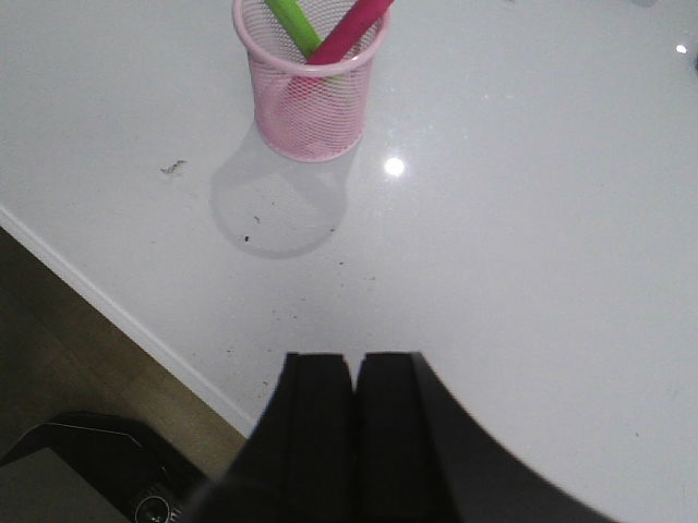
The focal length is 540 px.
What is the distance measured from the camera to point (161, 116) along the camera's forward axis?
39.4 centimetres

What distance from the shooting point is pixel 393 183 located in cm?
38.6

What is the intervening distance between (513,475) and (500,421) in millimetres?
268

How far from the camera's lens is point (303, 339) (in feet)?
1.104

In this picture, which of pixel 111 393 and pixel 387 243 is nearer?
pixel 387 243

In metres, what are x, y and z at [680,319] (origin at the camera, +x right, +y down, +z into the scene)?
(0.222, 0.047, 0.360)

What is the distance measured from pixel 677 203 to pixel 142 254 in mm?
380

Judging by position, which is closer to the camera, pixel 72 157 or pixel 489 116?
pixel 72 157

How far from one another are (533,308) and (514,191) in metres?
0.089

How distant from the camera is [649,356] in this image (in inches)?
13.70

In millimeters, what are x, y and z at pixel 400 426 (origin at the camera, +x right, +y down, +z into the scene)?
(9, 30, 92)

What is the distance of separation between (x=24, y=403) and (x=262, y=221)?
89.4 cm

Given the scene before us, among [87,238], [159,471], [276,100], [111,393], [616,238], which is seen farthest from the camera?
[111,393]

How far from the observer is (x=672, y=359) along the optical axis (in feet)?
1.143

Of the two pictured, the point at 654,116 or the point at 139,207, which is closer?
the point at 139,207

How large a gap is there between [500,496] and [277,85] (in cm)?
28.0

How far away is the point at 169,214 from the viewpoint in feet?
1.193

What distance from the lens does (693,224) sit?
1.280 ft

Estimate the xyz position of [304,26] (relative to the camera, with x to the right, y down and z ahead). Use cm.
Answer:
(-2.5, -13.7, 33.3)

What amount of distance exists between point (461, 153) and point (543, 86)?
0.318ft

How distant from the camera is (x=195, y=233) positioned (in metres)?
0.360

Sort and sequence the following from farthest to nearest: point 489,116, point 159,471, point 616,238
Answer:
point 159,471 > point 489,116 > point 616,238

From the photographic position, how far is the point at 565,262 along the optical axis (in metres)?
0.371
